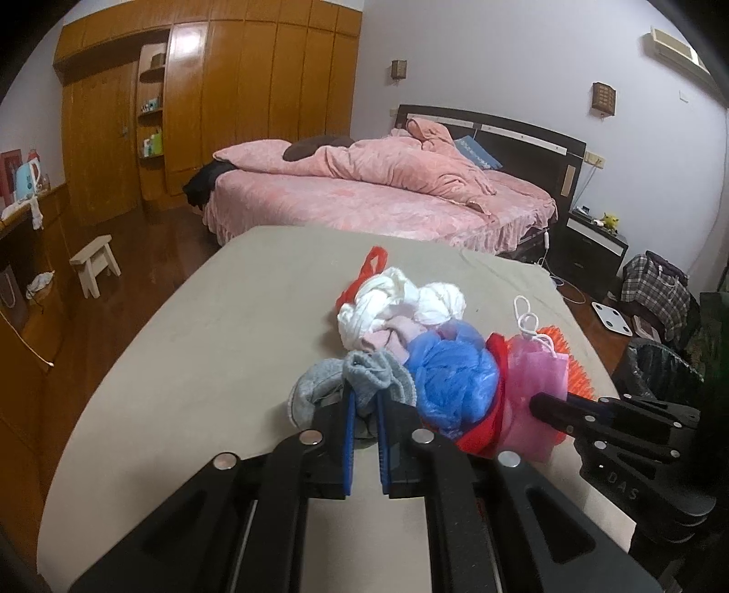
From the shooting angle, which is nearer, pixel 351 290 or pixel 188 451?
pixel 188 451

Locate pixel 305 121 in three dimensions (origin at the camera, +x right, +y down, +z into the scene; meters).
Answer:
(-0.701, -2.227, 2.678)

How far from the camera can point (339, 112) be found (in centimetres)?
286.6

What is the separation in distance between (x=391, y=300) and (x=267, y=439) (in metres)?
0.143

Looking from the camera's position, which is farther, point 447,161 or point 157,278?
point 157,278

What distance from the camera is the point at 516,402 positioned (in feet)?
0.519

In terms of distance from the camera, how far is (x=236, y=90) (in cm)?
193.5

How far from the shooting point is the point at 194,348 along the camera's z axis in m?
0.238

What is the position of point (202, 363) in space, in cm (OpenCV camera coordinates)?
(-15.2, 4.9, 22.6)

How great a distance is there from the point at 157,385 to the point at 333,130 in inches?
143.58

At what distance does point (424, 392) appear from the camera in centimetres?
17.0

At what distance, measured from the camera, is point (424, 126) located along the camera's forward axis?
1356 millimetres

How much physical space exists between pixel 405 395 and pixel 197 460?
0.518 feet

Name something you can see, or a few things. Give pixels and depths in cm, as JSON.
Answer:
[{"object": "grey sock", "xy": [365, 379], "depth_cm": 11.2}, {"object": "beige-covered table", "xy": [192, 347], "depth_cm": 24.0}, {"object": "pink bed", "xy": [365, 191], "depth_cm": 94.2}]

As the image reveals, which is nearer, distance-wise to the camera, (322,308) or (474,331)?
(474,331)

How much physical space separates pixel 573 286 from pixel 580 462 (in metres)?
1.912

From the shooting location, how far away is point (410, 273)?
391 millimetres

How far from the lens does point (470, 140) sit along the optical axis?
194.5 centimetres
